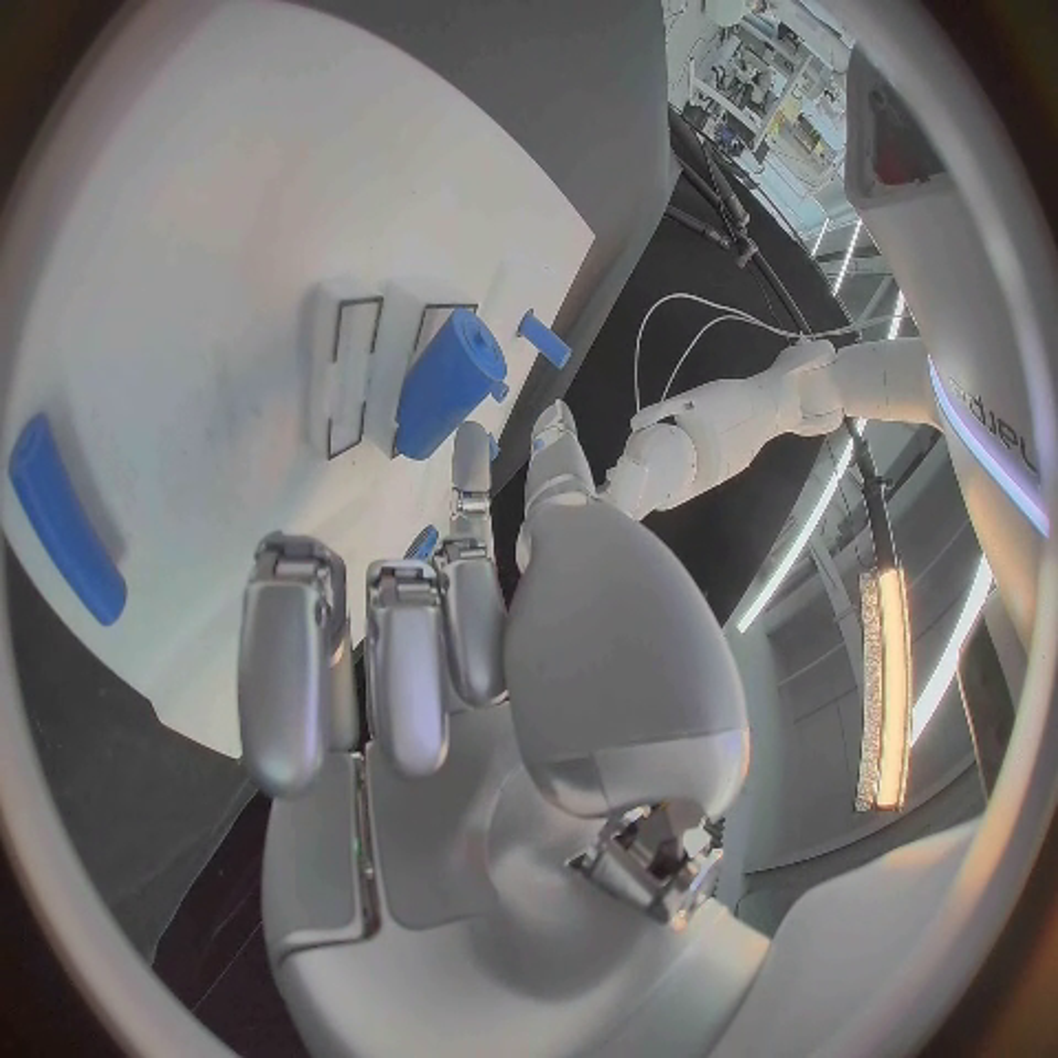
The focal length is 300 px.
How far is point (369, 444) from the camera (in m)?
0.154
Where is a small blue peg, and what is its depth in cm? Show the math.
Position in the image: (545, 336)
Edge pixels: (522, 320), (567, 362)
Span in pixels = sqrt((567 - 522)^2 + (362 - 320)^2) = 62 px
Physical span: about 4.5 cm
Distance from the camera = focal length * physical span / span in pixels = 300 * 4.5 / 62 = 21.8 cm
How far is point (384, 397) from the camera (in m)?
0.122
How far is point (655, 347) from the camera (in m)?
0.622
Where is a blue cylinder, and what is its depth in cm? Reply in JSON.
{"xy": [450, 382], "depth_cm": 11.8}
